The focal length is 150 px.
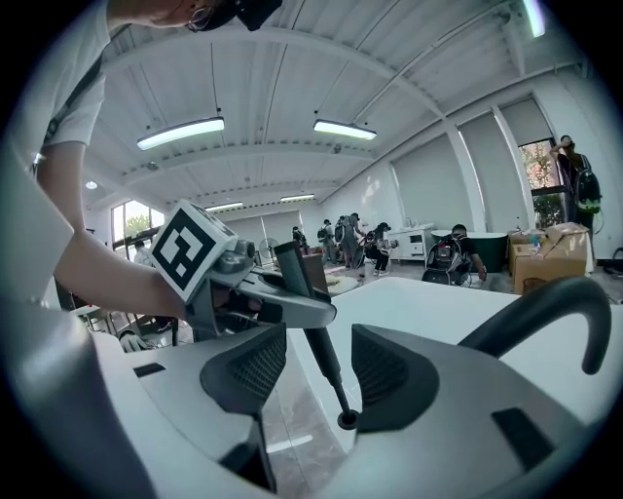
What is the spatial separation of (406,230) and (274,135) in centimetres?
373.1

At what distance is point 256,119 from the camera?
2.063 metres

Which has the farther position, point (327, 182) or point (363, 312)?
point (327, 182)

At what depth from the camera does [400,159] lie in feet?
11.466

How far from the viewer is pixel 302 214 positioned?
223.90 inches

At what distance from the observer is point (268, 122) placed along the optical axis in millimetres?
2212

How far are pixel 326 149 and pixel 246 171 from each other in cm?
228.1

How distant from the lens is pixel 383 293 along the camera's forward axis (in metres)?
0.966

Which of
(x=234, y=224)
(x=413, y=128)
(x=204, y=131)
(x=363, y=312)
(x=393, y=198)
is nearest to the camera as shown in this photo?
(x=363, y=312)

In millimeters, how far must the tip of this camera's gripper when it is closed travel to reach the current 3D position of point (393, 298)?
1040

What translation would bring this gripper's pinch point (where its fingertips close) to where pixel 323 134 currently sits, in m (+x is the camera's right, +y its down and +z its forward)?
(0.301, -2.745, 2.755)

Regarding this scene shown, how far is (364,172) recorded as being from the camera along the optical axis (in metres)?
4.725

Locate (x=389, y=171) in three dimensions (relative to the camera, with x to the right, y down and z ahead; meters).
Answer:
(2.411, -2.435, 3.854)

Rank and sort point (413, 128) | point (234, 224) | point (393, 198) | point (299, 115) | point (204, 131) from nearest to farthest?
point (204, 131) < point (299, 115) < point (413, 128) < point (393, 198) < point (234, 224)

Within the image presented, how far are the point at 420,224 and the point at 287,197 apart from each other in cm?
451.0

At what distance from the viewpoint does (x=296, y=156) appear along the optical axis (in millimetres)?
3587

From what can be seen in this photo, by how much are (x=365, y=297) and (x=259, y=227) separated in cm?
506.3

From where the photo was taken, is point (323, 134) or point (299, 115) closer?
point (299, 115)

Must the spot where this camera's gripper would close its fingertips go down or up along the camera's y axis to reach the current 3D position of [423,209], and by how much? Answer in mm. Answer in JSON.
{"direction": "up", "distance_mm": 1160}

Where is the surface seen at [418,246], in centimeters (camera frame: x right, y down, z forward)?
(249.5, -10.8, 298.1)

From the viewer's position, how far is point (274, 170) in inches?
158.61

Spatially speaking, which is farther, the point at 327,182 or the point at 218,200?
the point at 327,182

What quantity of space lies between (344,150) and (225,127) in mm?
2963

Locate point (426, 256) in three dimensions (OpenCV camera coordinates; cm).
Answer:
(262.9, 13.8, 282.7)

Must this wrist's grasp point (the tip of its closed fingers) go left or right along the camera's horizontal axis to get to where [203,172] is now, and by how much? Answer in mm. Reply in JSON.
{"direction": "left", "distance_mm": 2817}

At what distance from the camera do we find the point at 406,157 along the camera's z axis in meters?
3.320

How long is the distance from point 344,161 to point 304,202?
2.176 meters
